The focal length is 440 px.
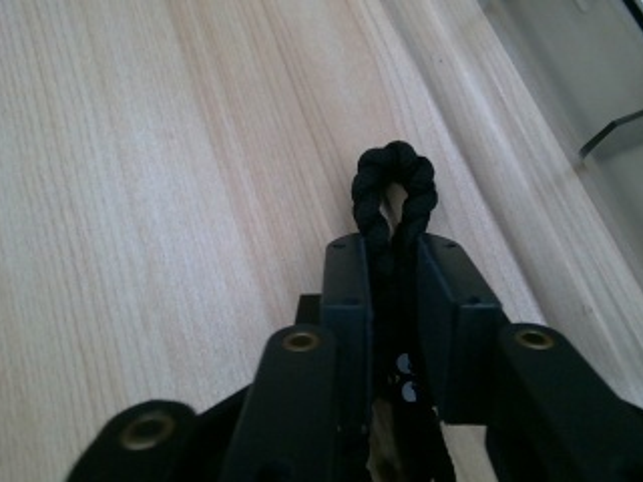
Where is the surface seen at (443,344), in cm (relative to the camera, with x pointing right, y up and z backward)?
(2.1, -1.8, -7.6)

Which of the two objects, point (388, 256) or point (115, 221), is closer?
point (388, 256)

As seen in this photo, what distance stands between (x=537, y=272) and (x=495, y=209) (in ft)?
0.066

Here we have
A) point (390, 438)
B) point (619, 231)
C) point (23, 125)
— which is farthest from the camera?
point (23, 125)

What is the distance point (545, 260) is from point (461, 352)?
0.057 meters

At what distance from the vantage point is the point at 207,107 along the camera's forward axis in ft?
0.434

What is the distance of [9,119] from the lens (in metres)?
0.136

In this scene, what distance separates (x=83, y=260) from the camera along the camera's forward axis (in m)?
0.124

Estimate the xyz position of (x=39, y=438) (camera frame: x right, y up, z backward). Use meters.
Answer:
(-0.070, -0.049, -0.113)

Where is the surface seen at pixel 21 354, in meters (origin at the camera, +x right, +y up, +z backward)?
(-0.078, -0.030, -0.119)

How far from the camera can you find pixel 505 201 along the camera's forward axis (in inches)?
4.64

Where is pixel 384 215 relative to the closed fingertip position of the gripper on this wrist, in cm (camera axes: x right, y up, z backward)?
(-0.2, 1.2, 0.8)

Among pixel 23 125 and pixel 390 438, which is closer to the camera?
pixel 390 438

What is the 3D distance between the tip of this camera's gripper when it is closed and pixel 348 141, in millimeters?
39

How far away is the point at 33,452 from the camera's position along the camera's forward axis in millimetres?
113

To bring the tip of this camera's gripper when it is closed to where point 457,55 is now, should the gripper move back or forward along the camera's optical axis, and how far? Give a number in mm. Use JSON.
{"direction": "forward", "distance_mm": 19}

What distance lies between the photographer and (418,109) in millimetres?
127

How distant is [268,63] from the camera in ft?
0.442

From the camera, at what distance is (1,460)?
11.3 centimetres

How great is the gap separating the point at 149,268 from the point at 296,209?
0.043 meters

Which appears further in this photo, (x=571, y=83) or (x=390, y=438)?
(x=571, y=83)

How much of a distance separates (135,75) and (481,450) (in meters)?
0.139

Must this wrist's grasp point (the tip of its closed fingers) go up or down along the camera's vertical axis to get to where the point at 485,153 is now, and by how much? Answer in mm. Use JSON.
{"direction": "up", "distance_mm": 31}

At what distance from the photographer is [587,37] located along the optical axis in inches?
5.04

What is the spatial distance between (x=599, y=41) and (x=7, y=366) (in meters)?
0.192

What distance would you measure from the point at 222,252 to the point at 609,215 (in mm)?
107

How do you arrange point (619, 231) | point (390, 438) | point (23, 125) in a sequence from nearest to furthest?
point (390, 438) < point (619, 231) < point (23, 125)
